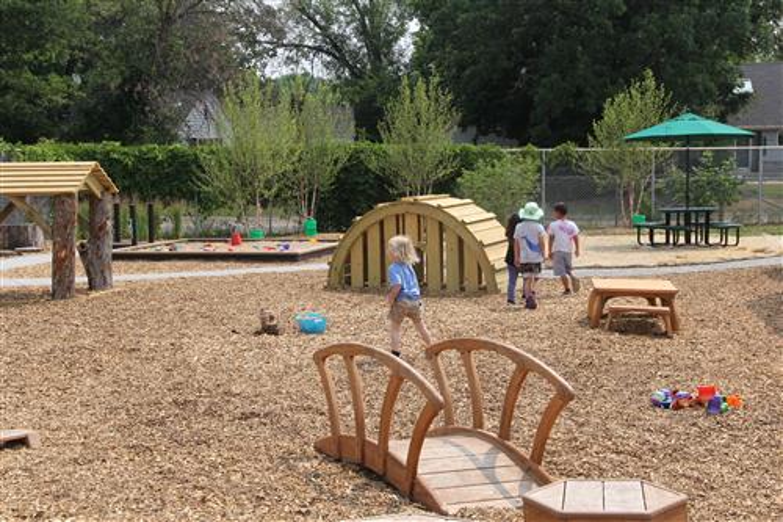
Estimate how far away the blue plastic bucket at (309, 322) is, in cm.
1225.8
